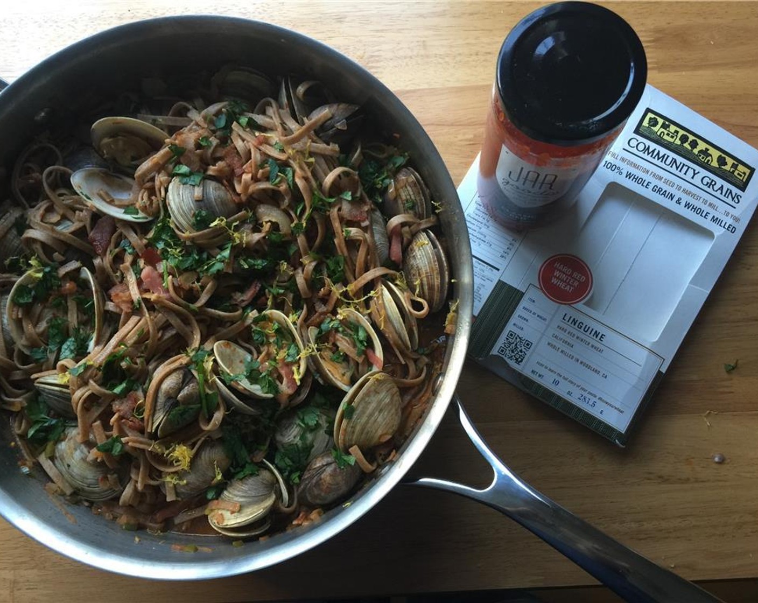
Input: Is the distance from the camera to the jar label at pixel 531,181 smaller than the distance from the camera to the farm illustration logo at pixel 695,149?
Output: yes
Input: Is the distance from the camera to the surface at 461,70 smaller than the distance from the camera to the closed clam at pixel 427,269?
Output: no
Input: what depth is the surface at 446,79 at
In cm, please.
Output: 62.4
